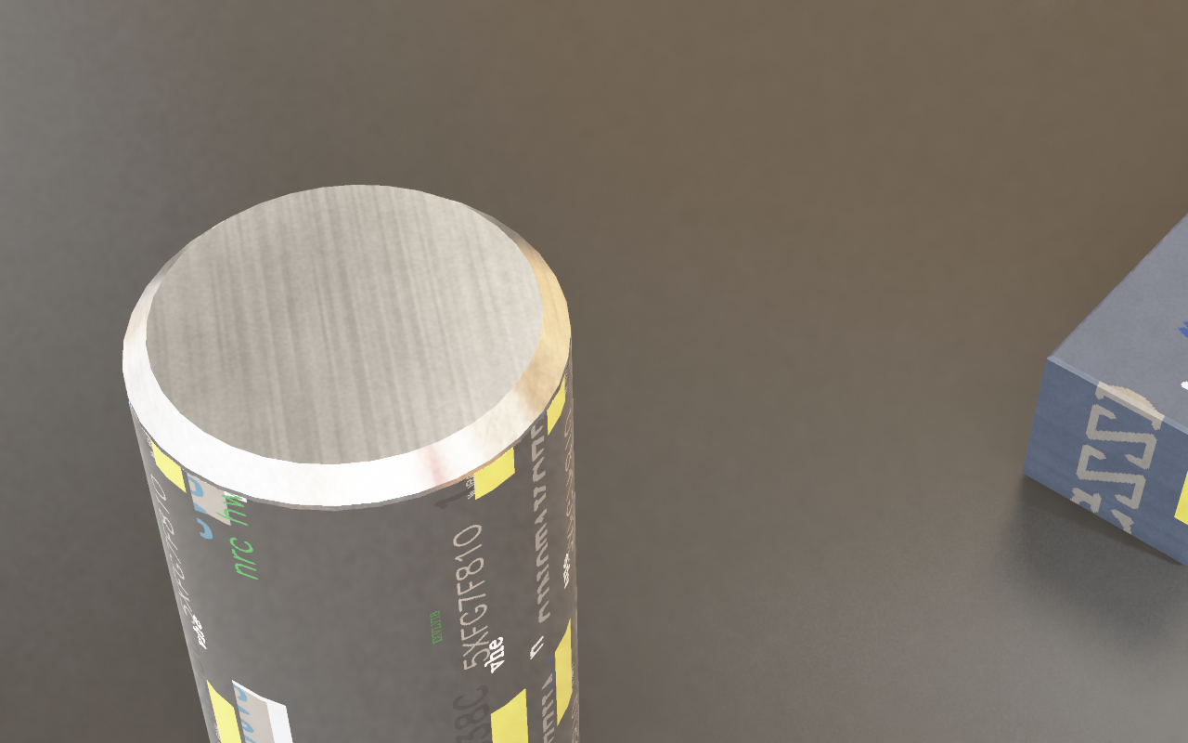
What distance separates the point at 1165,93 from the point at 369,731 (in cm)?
30.2

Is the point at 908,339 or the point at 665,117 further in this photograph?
the point at 665,117

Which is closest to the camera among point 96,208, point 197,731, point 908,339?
point 197,731

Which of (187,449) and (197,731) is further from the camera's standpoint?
(197,731)

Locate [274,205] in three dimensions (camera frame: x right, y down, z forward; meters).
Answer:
(-0.049, -0.026, 0.330)

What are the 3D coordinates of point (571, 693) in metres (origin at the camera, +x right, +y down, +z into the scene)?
(-0.004, 0.055, 0.368)

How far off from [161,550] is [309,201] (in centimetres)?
13.4

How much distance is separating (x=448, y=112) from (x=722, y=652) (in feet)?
0.583

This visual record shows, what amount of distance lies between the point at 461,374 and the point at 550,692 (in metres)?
0.073

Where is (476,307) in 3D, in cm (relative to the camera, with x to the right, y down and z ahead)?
(-1.7, -0.9, 31.4)

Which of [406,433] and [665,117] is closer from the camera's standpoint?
[406,433]

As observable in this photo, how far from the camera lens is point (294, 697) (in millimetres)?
328

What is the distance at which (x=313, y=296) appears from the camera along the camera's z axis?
1.037 feet

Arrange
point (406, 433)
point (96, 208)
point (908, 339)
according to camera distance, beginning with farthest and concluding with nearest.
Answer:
point (96, 208)
point (908, 339)
point (406, 433)

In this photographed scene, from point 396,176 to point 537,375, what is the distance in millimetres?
222

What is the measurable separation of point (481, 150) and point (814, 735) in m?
0.185

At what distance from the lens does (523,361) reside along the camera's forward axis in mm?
307

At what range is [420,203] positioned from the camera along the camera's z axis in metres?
0.330

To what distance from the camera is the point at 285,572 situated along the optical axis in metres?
0.305

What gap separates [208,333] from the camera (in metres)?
0.311

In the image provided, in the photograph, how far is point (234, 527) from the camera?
302mm

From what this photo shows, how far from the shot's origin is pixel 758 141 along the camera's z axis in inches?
20.79

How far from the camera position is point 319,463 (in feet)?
0.962
